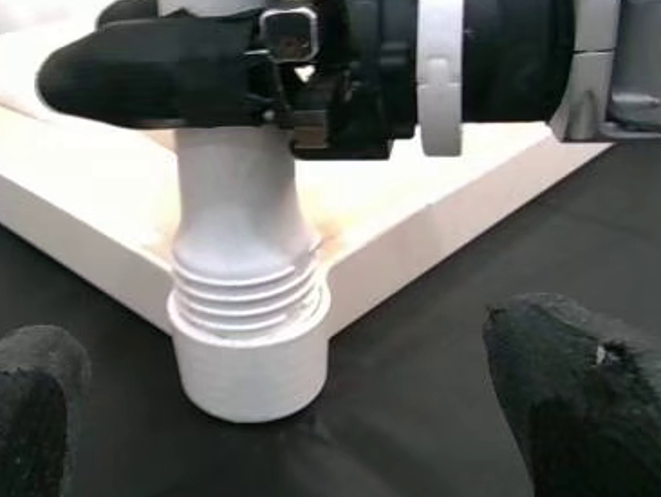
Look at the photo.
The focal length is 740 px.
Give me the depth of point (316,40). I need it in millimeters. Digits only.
163
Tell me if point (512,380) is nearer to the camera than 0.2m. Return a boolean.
True
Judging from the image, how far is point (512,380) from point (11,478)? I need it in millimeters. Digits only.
62
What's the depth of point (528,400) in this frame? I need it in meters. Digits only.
0.092
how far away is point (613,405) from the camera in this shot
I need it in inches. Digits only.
2.9
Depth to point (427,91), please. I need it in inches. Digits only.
6.6
